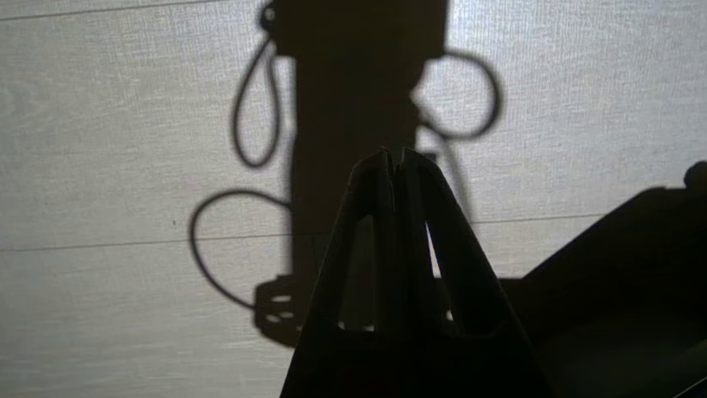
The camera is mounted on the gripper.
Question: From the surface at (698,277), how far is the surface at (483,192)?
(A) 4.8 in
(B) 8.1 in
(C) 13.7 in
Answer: (B) 8.1 in

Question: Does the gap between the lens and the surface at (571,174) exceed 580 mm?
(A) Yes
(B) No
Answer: (B) No

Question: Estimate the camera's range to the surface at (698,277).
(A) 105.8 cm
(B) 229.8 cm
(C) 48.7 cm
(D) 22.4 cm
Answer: (C) 48.7 cm

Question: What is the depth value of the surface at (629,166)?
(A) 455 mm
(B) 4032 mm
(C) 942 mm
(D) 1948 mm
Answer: (A) 455 mm

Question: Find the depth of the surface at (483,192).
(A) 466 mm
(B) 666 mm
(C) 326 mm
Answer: (A) 466 mm

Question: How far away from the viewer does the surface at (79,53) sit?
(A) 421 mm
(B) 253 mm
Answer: (A) 421 mm

